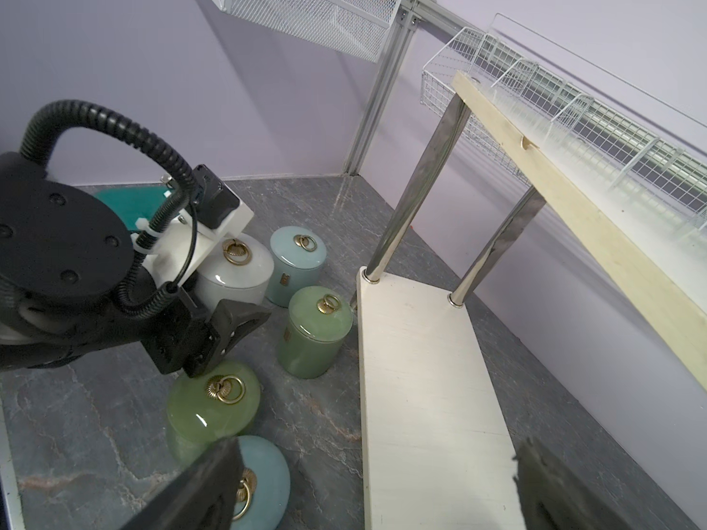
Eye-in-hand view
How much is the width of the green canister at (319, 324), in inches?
2.6

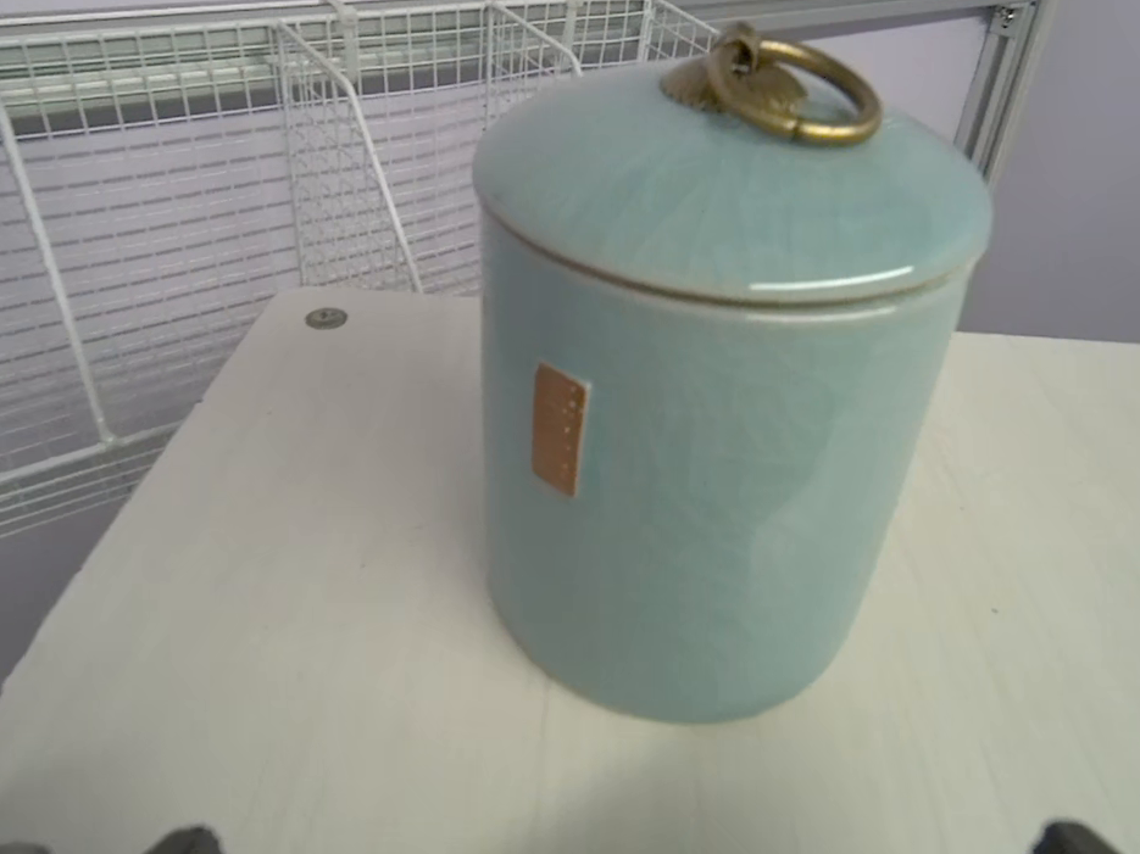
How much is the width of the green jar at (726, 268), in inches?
2.6

